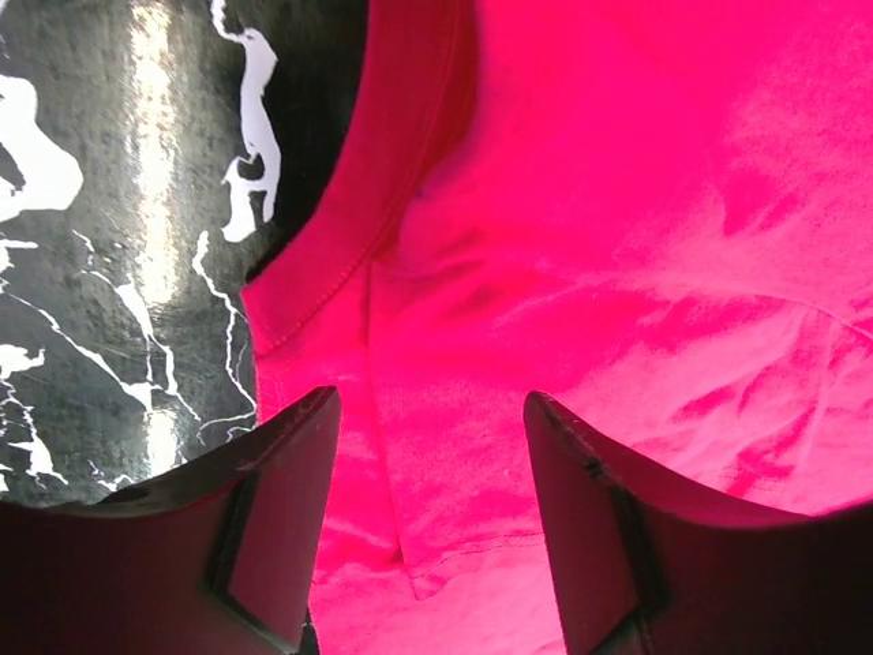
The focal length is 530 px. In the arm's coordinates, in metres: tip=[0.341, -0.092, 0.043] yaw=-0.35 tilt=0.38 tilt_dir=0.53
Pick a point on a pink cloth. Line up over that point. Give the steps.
Pink cloth: pixel (602, 205)
Where the gripper would land: (412, 347)
Gap right in the image ≈ 0.057 m
Gap up in the image ≈ 0.044 m
Image right, in the arm's axes = (cos(yaw), sin(yaw)) = (cos(-0.35), sin(-0.35)) = (0.939, -0.343)
Image up, in the arm's axes = (-sin(yaw), cos(yaw)) = (0.343, 0.939)
Move = gap right · image right + gap up · image up = 0.057 · (0.939, -0.343) + 0.044 · (0.343, 0.939) = (0.069, 0.022) m
New position = tip + move = (0.341, -0.092) + (0.069, 0.022) = (0.410, -0.070) m
Distance to move = √(0.069² + 0.022²) = 0.072 m
Lined up before the move (within 0.02 m)? 0.072 ≥ 0.02, so no
